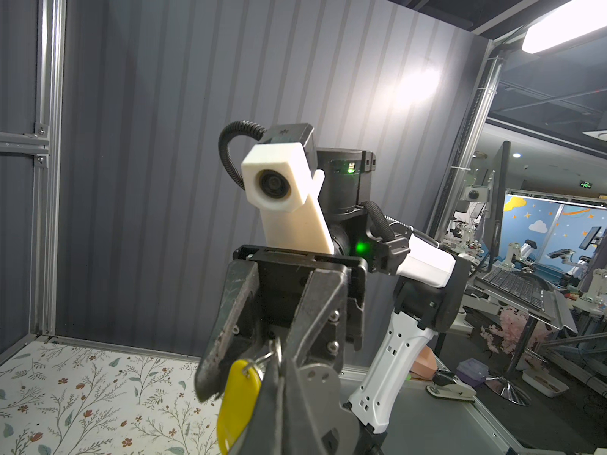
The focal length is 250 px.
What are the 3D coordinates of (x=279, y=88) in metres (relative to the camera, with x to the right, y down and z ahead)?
(-0.062, -0.318, 0.619)

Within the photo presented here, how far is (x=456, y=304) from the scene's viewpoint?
443 millimetres

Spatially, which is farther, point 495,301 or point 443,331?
point 495,301

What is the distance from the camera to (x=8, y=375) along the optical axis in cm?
48.2

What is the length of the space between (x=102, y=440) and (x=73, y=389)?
0.469 ft

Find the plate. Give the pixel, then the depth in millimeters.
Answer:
(238, 397), 105 millimeters

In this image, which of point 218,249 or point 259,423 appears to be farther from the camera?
point 218,249

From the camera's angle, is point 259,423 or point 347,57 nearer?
point 259,423

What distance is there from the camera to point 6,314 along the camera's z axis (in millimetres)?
530

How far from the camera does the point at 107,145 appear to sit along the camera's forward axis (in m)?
0.577

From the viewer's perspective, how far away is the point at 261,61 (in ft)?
1.965

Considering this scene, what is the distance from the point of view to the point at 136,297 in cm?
66.9

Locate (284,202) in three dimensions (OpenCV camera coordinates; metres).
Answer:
(-0.011, -0.014, 0.147)

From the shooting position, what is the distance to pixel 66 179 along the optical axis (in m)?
0.575

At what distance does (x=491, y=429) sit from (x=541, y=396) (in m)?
2.548

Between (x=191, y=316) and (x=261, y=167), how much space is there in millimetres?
703

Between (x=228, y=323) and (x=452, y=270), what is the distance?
42.5 centimetres

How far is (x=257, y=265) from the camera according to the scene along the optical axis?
179 millimetres
